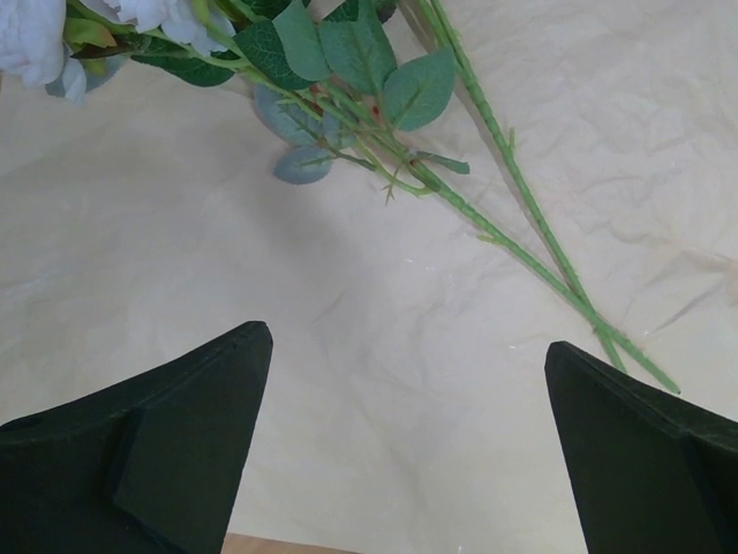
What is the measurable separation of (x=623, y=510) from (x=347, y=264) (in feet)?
0.69

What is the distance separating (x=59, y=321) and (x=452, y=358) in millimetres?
226

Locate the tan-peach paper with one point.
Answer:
[193,264]

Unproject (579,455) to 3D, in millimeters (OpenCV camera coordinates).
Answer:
(51, 43, 116)

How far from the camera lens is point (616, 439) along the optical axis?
0.10 metres

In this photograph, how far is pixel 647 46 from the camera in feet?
0.87

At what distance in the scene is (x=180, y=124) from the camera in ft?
0.85

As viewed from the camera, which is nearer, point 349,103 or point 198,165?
point 349,103

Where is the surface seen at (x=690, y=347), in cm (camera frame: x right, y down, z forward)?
(21.6, 4.8, 31.8)

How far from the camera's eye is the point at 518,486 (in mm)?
341

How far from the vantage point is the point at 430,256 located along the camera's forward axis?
0.29m

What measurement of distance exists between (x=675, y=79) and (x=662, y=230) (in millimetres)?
87

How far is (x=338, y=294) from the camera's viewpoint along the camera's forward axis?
0.959 feet

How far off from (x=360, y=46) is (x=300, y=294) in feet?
0.45

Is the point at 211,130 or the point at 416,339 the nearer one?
the point at 211,130

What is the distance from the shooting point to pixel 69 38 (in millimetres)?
214

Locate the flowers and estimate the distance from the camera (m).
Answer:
(367, 81), 0.230 m

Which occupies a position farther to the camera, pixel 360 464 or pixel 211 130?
pixel 360 464

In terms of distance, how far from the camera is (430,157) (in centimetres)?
26.1
